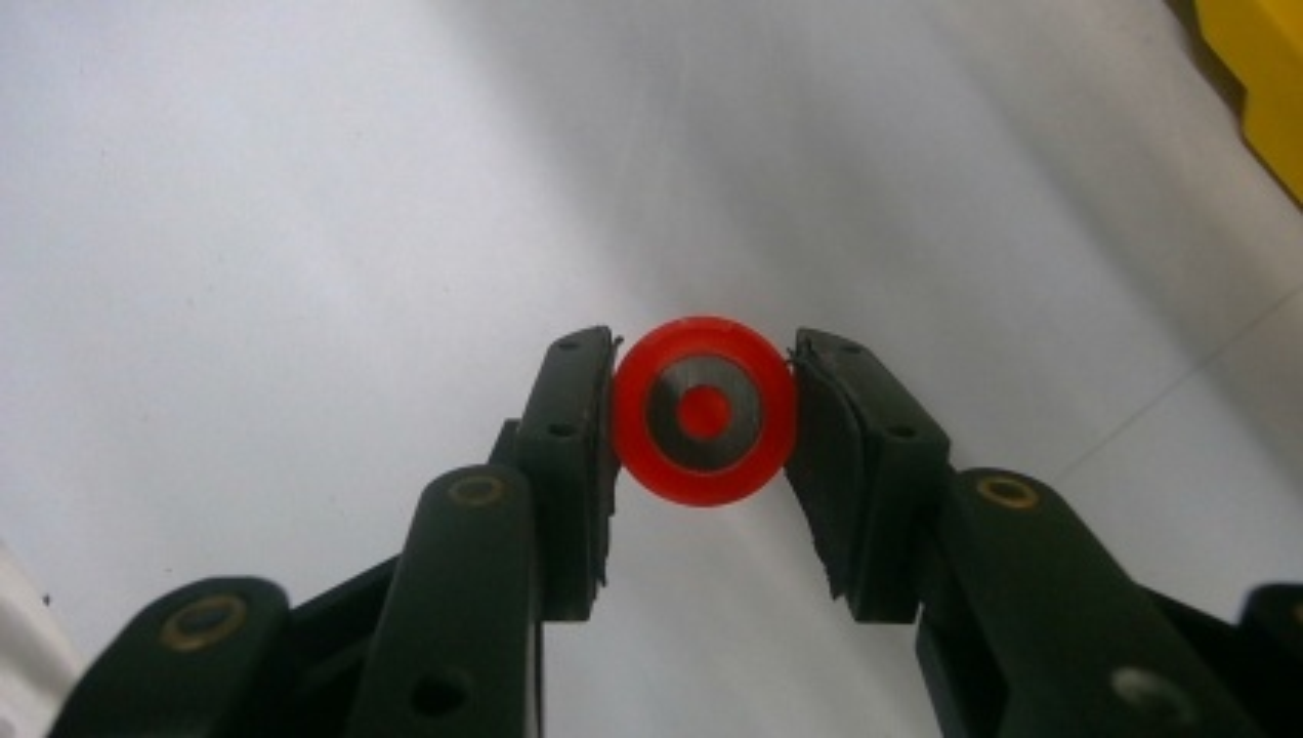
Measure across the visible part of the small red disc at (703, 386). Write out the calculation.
Physical size ≈ 2.6 cm
Edge pixels: (703, 318), (703, 505)
Apparent size = 505 - 318 = 187 px
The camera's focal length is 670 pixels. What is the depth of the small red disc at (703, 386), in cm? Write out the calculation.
Distance from the camera = focal length · physical size / apparent size = 670 · 2.6 / 187 = 9.3 cm
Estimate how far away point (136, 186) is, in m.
0.167
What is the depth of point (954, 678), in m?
0.066
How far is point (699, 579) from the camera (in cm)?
15.9
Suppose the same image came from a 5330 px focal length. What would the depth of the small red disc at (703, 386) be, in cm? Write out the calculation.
Distance from the camera = focal length · physical size / apparent size = 5330 · 2.6 / 187 = 74.1 cm
